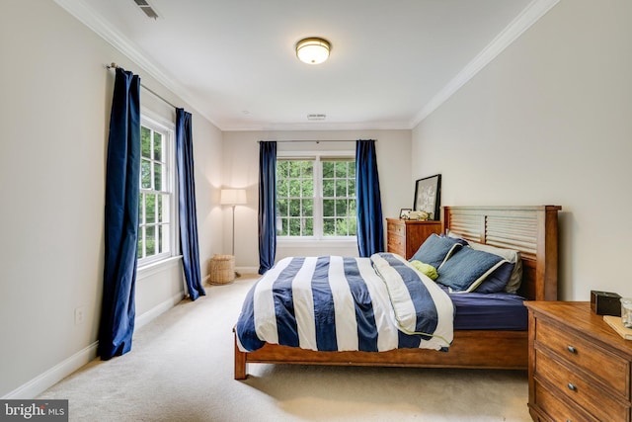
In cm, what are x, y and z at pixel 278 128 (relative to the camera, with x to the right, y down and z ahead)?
(-66, -146, 498)

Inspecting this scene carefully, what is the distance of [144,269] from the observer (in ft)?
9.36

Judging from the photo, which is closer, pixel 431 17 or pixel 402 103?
pixel 431 17

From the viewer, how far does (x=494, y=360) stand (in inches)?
75.0

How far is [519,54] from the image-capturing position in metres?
2.25

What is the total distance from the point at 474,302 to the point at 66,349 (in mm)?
2902

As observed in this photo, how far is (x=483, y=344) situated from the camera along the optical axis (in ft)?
6.25

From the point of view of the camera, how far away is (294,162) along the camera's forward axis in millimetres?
5145

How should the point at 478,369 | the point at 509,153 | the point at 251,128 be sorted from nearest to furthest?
the point at 478,369 < the point at 509,153 < the point at 251,128

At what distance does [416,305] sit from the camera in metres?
1.85

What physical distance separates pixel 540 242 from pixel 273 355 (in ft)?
6.63

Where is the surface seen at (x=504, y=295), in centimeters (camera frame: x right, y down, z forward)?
(139, 62, 207)

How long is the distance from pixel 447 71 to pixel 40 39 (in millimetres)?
3482

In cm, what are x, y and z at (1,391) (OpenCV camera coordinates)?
(-180, 103, 160)

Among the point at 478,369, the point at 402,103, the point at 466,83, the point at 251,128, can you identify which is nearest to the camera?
the point at 478,369

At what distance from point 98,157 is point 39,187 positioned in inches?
21.8

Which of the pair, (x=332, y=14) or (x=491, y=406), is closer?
(x=491, y=406)

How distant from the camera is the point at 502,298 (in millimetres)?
1980

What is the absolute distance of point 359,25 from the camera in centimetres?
225

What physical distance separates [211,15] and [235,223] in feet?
11.4

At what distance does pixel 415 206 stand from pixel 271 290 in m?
3.33

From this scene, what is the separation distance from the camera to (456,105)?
3.33m

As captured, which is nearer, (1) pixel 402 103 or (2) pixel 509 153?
(2) pixel 509 153
